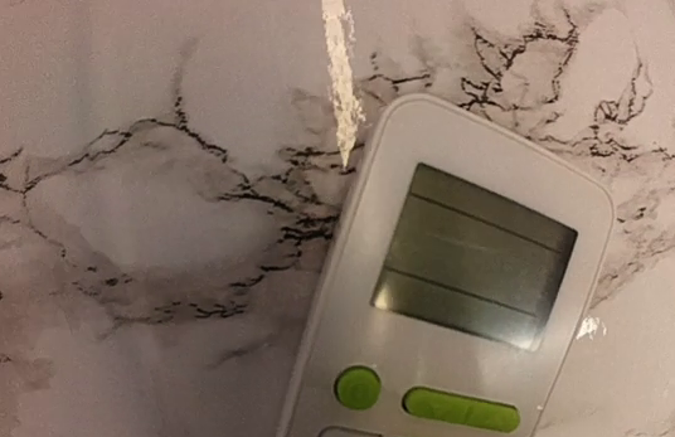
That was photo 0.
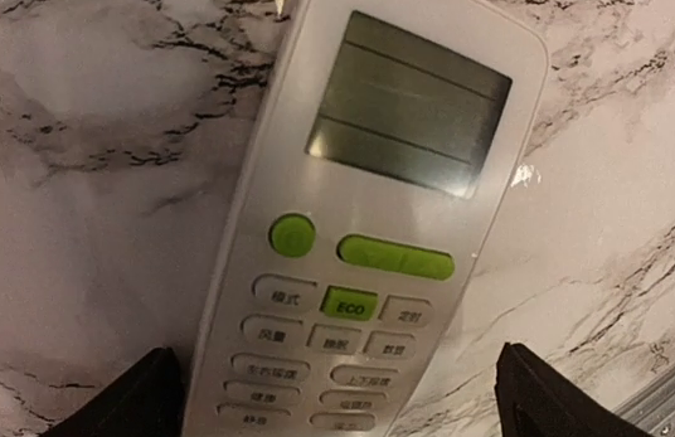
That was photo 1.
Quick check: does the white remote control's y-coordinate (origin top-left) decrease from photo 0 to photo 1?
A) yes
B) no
A
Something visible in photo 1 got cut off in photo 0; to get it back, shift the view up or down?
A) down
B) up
A
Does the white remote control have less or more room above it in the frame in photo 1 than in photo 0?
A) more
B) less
B
